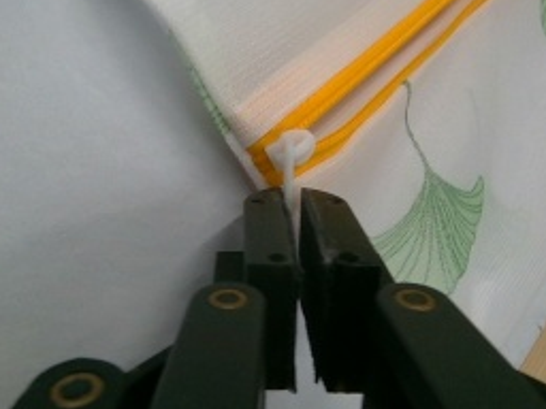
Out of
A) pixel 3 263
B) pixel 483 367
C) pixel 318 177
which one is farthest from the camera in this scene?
pixel 318 177

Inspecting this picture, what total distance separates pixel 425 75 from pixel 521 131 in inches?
2.15

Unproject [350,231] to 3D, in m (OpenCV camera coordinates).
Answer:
(0.015, 0.005, 0.092)

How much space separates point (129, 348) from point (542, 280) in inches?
6.49

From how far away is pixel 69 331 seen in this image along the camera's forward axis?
0.10 meters

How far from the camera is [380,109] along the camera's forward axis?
155 millimetres

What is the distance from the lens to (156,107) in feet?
0.38

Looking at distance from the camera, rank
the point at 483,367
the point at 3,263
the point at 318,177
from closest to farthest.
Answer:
1. the point at 483,367
2. the point at 3,263
3. the point at 318,177

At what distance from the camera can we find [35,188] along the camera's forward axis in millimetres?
101

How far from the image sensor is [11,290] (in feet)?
0.32

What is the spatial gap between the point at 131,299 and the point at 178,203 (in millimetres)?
26

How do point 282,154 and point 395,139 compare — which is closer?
point 282,154

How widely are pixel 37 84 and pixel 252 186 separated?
5.5cm

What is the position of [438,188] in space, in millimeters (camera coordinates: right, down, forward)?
(57, -5, 165)

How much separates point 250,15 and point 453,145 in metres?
0.09

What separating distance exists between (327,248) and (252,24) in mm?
78

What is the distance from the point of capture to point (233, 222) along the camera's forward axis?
10.9cm

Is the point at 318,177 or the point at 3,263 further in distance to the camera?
the point at 318,177

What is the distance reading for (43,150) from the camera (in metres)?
0.10

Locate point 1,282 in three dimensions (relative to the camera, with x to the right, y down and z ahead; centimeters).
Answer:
(-5.9, 1.7, 9.6)

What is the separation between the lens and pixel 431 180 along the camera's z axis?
164 mm

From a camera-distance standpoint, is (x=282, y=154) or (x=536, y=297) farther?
(x=536, y=297)

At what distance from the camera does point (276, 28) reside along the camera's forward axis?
0.452ft
